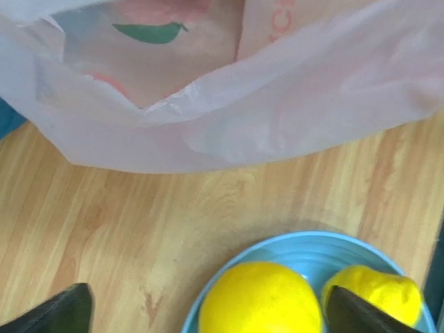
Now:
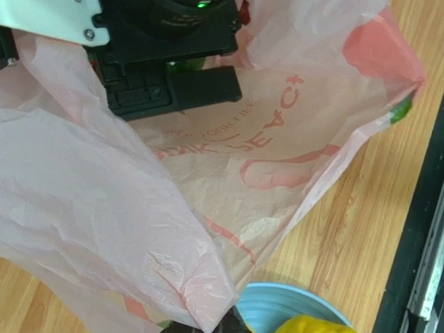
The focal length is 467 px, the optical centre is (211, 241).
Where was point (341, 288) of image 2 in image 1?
[390, 239]
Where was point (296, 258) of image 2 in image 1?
[342, 206]
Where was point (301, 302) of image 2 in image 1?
[351, 252]
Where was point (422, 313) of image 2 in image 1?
out of view
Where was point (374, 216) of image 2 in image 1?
[424, 161]
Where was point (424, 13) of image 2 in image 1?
out of view
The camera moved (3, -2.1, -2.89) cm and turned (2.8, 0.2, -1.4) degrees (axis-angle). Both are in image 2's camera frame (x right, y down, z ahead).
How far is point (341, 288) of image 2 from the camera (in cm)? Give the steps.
Match in image 1: (390, 239)
Lens distortion: small
Corrected for the turn = (390, 239) rotated by (-2.8, -0.2, 1.4) degrees = (388, 266)
Parallax in x = 388 − 341 = 47 px
Pixels from centre = 388 − 211 = 177 px
Depth = (focal length × move right − pixels from centre × move ahead) / parallax = (467 × 3 − 177 × (-2.89)) / 47 = (1401 − (-511.53)) / 47 = 1912.53 / 47 = 40.7 cm
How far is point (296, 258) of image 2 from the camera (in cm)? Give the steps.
Match in image 1: (342, 206)
Lens distortion: small
Corrected for the turn = (342, 206) rotated by (-2.8, -0.2, 1.4) degrees = (340, 232)
Parallax in x = 340 − 296 = 44 px
Pixels from centre = 340 − 211 = 129 px
Depth = (focal length × move right − pixels from centre × move ahead) / parallax = (467 × 3 − 129 × (-2.89)) / 44 = (1401 − (-372.81)) / 44 = 1773.81 / 44 = 40.3 cm
